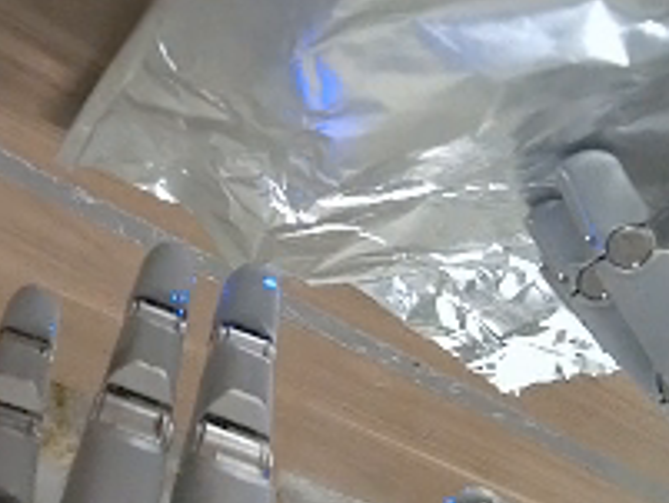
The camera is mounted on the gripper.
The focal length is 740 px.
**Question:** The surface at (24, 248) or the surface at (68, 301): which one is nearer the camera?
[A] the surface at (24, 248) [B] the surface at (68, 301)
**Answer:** A

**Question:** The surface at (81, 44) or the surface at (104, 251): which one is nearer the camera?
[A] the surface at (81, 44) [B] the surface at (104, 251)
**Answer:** A

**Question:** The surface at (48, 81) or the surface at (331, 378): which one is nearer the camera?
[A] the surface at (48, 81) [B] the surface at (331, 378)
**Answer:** A

